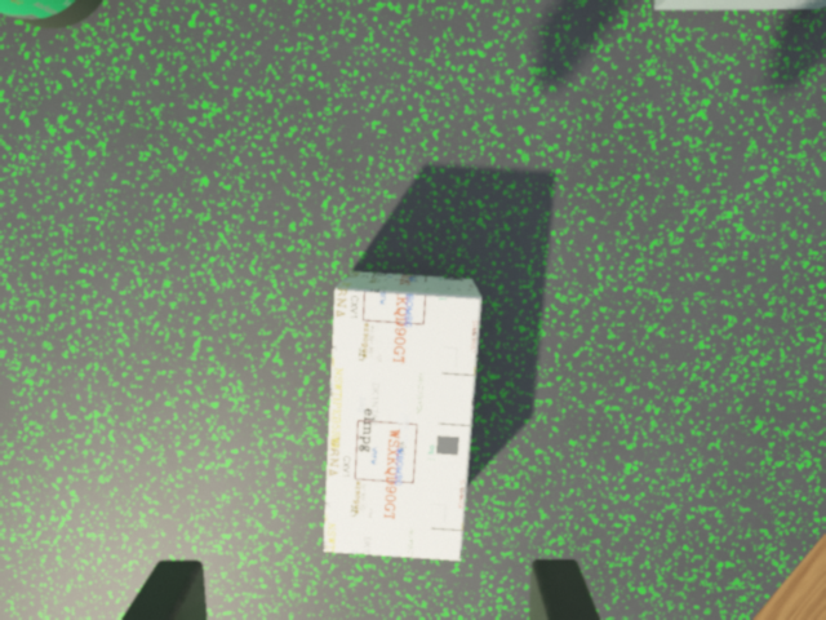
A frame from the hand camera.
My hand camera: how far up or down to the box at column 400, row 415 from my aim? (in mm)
up by 3 millimeters

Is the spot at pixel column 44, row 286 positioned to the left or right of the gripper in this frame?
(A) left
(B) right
A

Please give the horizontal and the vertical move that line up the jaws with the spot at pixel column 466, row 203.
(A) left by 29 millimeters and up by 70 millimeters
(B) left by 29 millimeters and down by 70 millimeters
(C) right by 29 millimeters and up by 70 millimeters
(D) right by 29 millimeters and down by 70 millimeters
C

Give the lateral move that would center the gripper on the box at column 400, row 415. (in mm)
right by 5 millimeters

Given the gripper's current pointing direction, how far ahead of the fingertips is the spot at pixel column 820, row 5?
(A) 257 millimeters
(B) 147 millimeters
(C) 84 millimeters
B

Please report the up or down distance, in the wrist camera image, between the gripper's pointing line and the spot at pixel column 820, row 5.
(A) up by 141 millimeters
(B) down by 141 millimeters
A

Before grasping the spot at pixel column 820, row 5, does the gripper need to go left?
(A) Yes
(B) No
B

